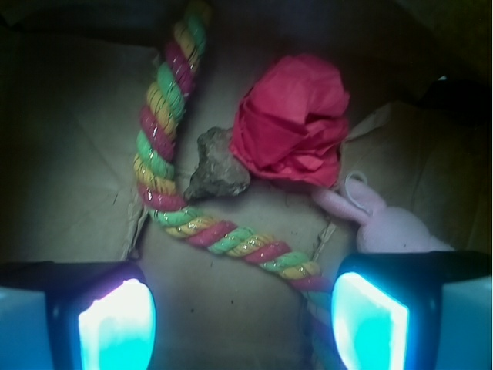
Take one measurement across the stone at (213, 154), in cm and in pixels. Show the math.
Real size ≈ 3.2 cm
Edges: (211, 129), (218, 196)
Size in the image = √((218 - 211)² + (196 - 129)²) = 67 px
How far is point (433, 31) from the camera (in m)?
0.085
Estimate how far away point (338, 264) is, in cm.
14.5
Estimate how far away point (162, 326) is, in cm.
13.9
